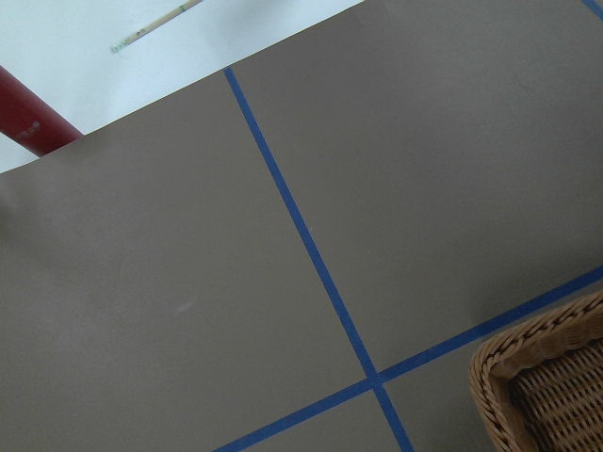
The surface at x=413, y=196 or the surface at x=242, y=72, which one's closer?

The surface at x=413, y=196 is closest.

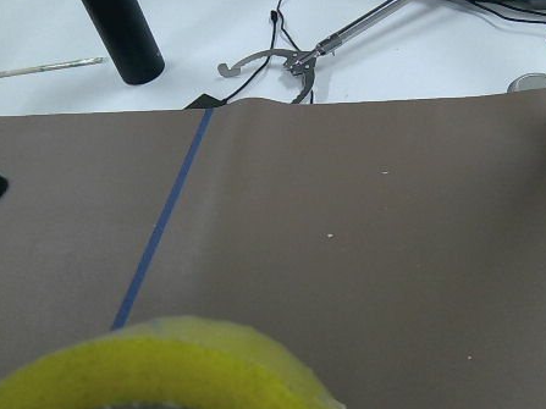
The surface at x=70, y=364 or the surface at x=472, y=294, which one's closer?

The surface at x=70, y=364 is closest.

